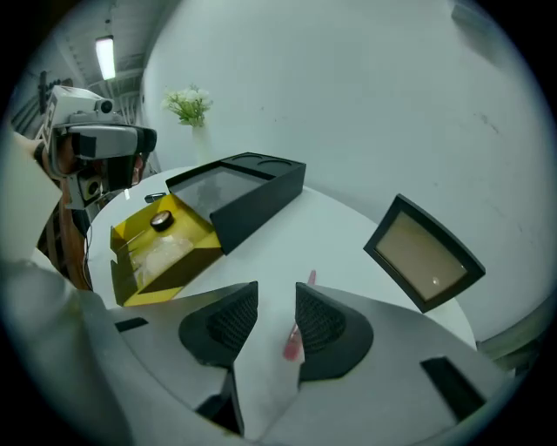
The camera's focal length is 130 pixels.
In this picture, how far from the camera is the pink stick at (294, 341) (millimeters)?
110 millimeters.
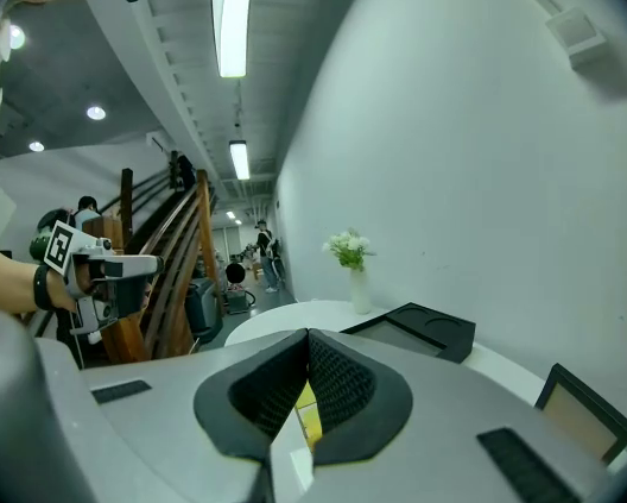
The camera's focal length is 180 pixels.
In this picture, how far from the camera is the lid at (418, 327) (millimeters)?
362 millimeters.
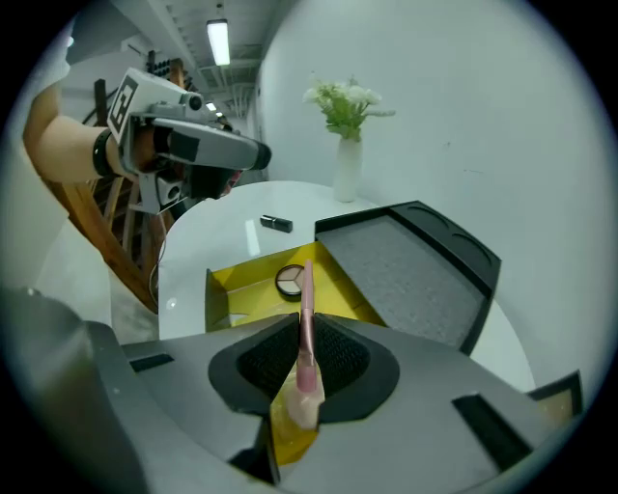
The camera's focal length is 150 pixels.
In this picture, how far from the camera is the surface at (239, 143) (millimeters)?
89 millimeters.
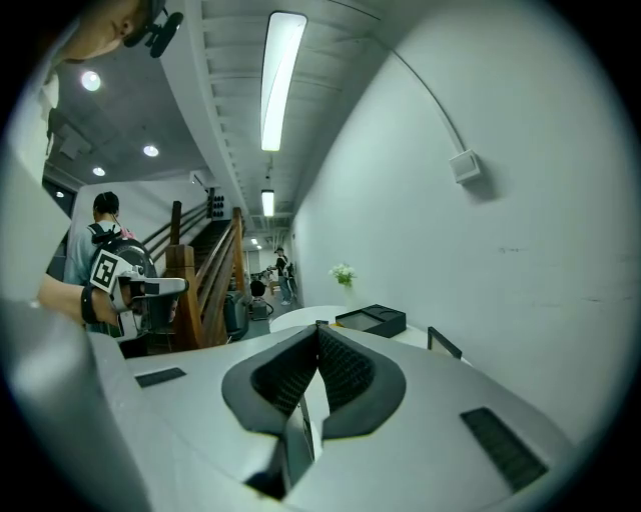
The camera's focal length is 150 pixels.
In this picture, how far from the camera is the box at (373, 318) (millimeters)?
627 millimeters.
